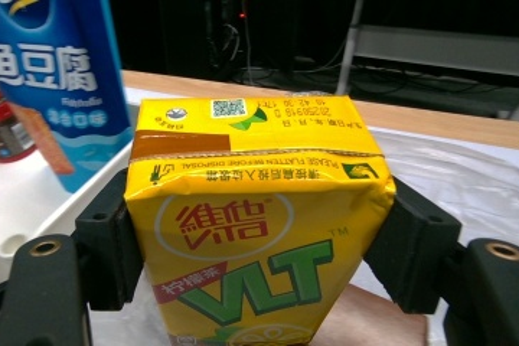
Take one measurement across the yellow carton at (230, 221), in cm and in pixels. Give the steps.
True size ≈ 5.7 cm
Edge pixels: (133, 221), (382, 221)
Apparent size = 382 - 133 = 249 px
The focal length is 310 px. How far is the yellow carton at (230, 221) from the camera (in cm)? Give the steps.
Depth = focal length · true size / apparent size = 310 · 5.7 / 249 = 7.1 cm
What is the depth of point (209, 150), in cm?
6.8
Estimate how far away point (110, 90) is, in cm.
26.3
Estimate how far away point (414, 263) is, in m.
0.07
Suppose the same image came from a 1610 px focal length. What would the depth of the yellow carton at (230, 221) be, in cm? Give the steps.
Depth = focal length · true size / apparent size = 1610 · 5.7 / 249 = 36.9 cm
